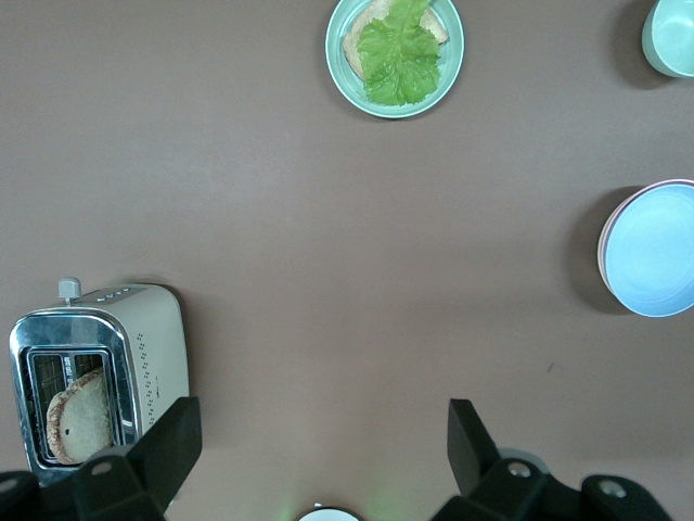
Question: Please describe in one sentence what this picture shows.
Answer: The picture shows a greyish surface viewed from above, holding a toaster with a slice of bread in it, a turquoise plate with bread and lettuce, and other light blue and turquoise dishware, with black gripper fingers at the bottom edge.

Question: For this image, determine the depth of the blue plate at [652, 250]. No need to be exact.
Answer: around 26 inches

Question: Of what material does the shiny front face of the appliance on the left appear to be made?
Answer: It appears to be made of polished metal.

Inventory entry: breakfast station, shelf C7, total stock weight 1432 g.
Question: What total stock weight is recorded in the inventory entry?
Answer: The recorded total stock weight is 1432 g.

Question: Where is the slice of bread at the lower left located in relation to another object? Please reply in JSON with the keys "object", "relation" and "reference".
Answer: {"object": "slice of bread", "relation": "in", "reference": "toaster"}

